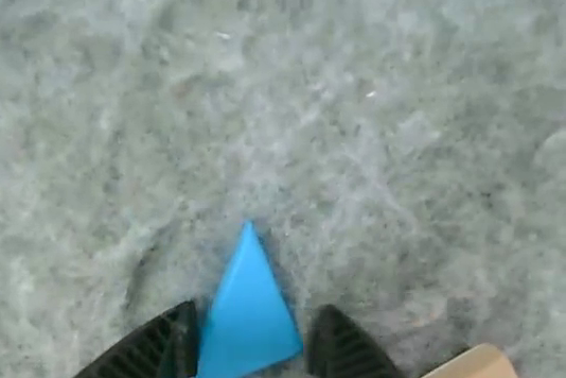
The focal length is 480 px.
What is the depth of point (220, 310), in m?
0.117
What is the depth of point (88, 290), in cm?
11.8
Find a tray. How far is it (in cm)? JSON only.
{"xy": [474, 372], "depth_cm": 12.6}
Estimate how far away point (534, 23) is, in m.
0.111
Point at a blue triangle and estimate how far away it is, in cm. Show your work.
Position in the image: (246, 306)
Opposite edges: (207, 310), (301, 350)
Span in the image = sqrt((301 - 207)^2 + (350 - 310)^2) = 102 px
Real span: about 2.6 cm
Distance from the camera = focal length * real span / span in the image = 480 * 2.6 / 102 = 12.2 cm
